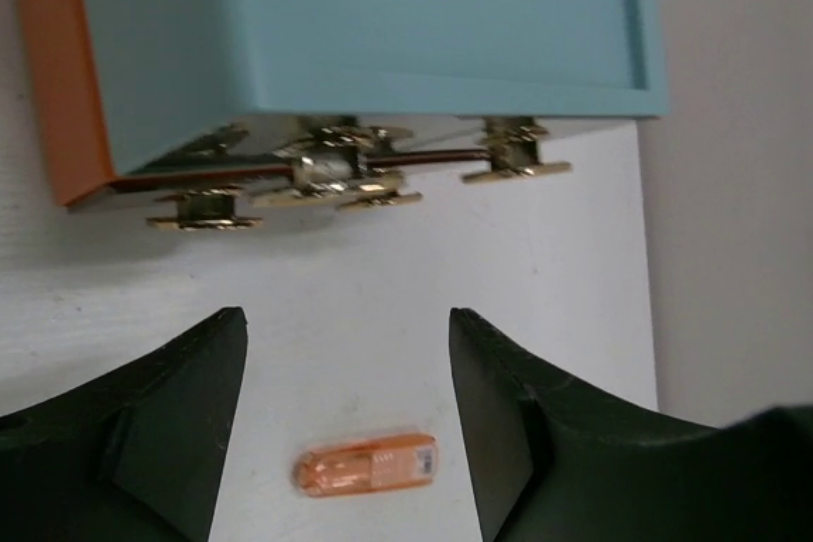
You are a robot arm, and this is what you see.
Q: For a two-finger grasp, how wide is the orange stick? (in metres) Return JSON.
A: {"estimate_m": 0.026}
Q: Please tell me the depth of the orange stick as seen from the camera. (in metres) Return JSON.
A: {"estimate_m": 0.269}
